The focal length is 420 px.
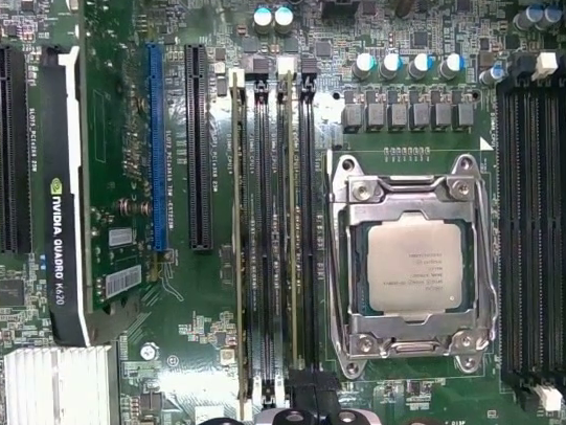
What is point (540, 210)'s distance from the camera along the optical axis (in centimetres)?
19.5

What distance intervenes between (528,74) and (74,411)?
0.247 meters

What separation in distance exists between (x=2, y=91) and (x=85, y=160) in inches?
3.80

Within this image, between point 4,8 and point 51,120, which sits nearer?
point 51,120

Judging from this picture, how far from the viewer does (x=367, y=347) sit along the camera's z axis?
186 millimetres

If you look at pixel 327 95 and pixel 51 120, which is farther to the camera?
pixel 327 95

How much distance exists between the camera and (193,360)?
187 millimetres

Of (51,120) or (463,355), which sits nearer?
(51,120)

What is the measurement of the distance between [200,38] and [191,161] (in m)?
0.058

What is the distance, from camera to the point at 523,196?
0.636 feet

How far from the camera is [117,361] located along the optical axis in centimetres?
18.5

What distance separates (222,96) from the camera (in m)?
0.191

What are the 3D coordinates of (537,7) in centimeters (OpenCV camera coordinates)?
(11.6, -9.3, 19.0)

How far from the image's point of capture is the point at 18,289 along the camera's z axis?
0.184 meters

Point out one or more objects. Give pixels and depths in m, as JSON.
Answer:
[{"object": "CPU socket", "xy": [415, 268], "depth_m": 0.185}]

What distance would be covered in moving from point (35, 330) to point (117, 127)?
10.9 cm

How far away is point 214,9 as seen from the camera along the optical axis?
0.193 meters

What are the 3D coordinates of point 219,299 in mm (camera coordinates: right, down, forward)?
(-29, 40, 188)
